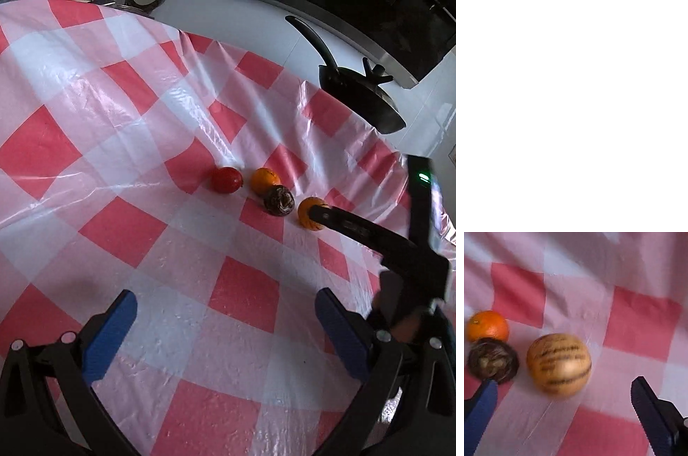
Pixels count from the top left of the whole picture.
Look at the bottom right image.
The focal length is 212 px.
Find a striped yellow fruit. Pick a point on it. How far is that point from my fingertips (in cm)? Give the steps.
Where the fingertips would meet: at (567, 384), depth ~ 12.9 cm
Striped yellow fruit: at (559, 364), depth ~ 13.1 cm
Forward = object depth - fingertip depth = 13.1 - 12.9 = 0.2 cm
Right of the fingertips ~ -0.5 cm
Down from the fingertips ~ -1.3 cm
Straight-line distance = sqrt(forward**2 + right**2 + down**2) = sqrt(0.2**2 + (-0.5)**2 + (-1.3)**2) = 1.4 cm
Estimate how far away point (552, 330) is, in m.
0.195
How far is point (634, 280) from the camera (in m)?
0.144
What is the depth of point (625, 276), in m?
0.145
